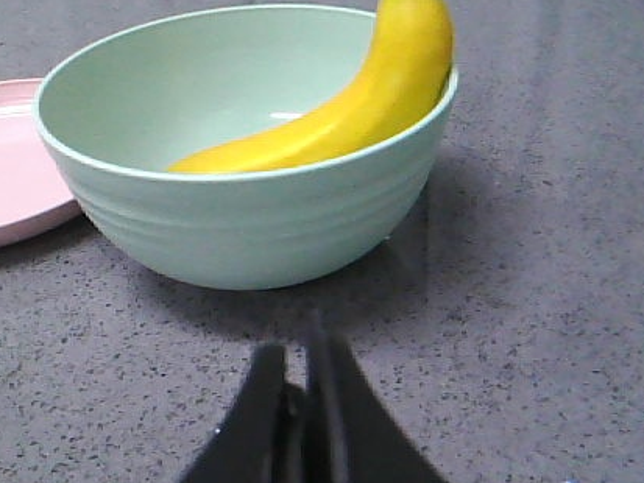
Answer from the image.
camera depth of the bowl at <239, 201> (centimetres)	28.6
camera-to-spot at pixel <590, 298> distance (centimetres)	36.4
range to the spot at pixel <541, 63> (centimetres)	59.0
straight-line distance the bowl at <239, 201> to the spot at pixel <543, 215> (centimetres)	20.1
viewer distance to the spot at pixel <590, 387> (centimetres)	32.0
